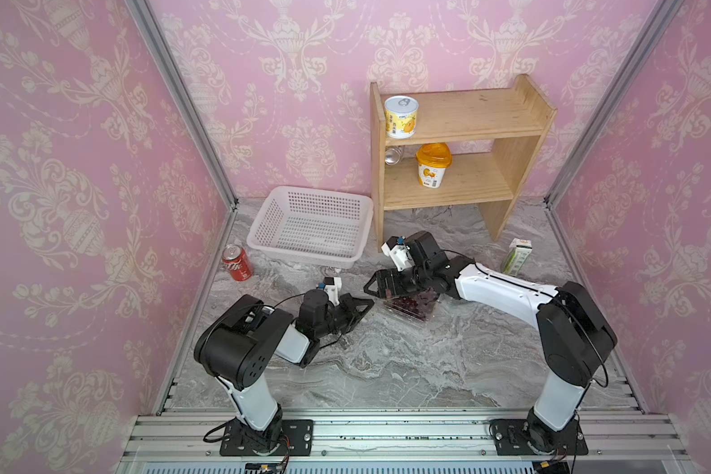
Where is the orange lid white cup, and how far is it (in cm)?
(432, 159), 89.4 cm
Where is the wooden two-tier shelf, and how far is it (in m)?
(445, 149), 0.910 m
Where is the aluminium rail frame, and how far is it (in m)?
(451, 446), 0.745 m
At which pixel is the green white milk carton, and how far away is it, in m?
(520, 249), 0.926 m
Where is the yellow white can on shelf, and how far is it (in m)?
(401, 119), 0.724 m
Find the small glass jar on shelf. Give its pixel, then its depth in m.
(393, 154), 0.964 m
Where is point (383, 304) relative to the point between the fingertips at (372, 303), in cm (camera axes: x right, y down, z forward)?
3.2, 0.9, 3.7
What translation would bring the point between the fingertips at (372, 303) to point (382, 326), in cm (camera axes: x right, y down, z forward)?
2.7, 6.6, 1.7
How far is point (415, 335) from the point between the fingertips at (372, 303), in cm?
14.5
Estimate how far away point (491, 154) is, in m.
1.060
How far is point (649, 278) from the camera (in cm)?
83.9
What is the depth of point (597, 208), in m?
1.025
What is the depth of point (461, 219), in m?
1.176
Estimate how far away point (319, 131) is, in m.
1.051
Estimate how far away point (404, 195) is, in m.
0.955
